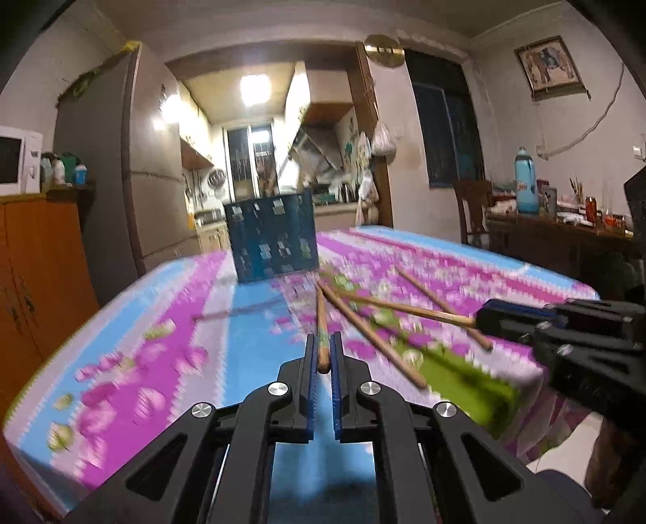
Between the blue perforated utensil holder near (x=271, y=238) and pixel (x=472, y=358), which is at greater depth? It's the blue perforated utensil holder near (x=271, y=238).
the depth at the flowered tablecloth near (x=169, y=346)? The depth is 22.4 cm.
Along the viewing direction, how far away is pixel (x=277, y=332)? Somewhere near 24.0 cm.
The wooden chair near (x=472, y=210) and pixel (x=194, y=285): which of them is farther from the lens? The wooden chair near (x=472, y=210) is the farther one.
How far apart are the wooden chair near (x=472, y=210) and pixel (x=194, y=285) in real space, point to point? Looks like 208.5 cm.
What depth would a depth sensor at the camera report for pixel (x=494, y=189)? Close to 170.6 cm.
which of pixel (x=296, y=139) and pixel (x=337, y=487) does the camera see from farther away Pixel (x=296, y=139) is further away.
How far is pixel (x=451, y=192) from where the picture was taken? About 174.5 cm.
